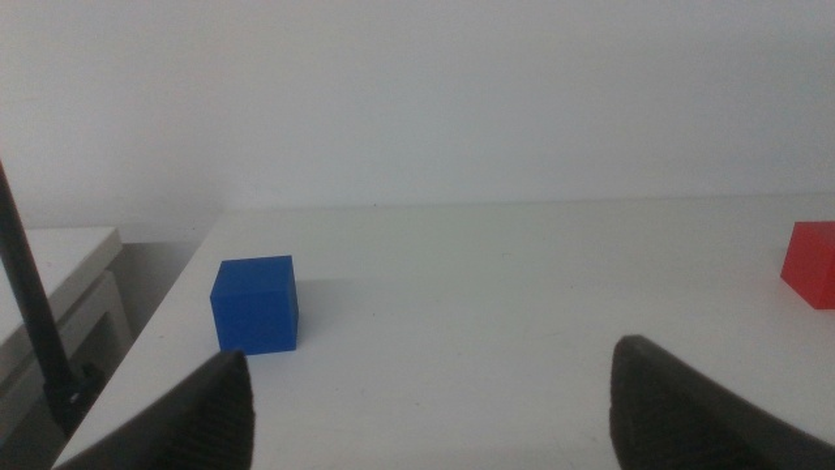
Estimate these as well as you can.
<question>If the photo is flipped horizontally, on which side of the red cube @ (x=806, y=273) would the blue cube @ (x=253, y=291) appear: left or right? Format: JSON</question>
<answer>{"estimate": "right"}</answer>
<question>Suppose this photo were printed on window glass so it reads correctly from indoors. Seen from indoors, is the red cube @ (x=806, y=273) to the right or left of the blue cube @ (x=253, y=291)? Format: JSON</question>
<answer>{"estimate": "right"}</answer>
